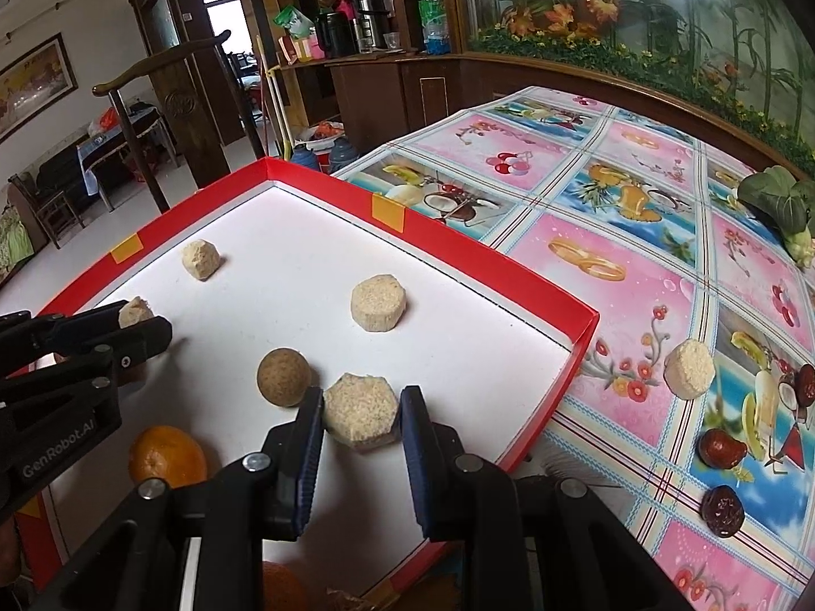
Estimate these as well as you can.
### A gripper sweeps horizontally across the image from the left edge to the right edge. Which does it pass first, the orange at pixel (163, 452) or the pale grainy round cake at pixel (378, 301)?
the orange

### If the pale grainy round cake at pixel (378, 301) is towed to the right on screen, is it being pulled toward the orange at pixel (163, 452)?
no

### In a nearest-first ordering of the orange at pixel (163, 452) and the pale grainy round cake at pixel (378, 301) by distance from the camera, would placing the pale grainy round cake at pixel (378, 301) second be wrong or correct?
correct

### If a fog effect that thickens with distance were added to this image, which of the orange at pixel (163, 452) or the pale grainy round cake at pixel (378, 301) would look more washed out?
the pale grainy round cake

